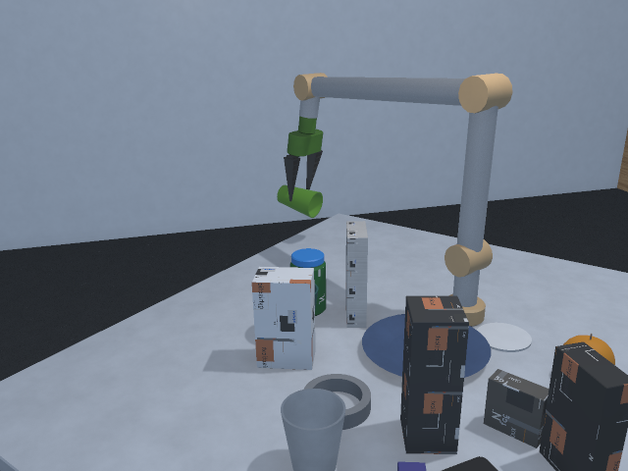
**Measure how far the cup at (x=313, y=415) and the coaster at (x=505, y=337) are from each other. Measure in cm. No need to be exact.**
44 centimeters

**Compare the depth of the coaster at (x=505, y=337) and the cup at (x=313, y=415). Which is farther?**
the coaster

**Camera distance of the box at (x=285, y=317)? Measure in cm. No need to be exact.**
90 centimeters

**Straight-line distance, the box at (x=285, y=317) to the point at (x=242, y=335)? Measure in cm. No need to be exact.**
17 centimeters

**The point at (x=391, y=325) is how far from the camera? Measure in cm. No need to be exact.**
104 centimeters

**Determine whether the point at (x=242, y=335) is positioned farther from the camera than the point at (x=442, y=265).**
no

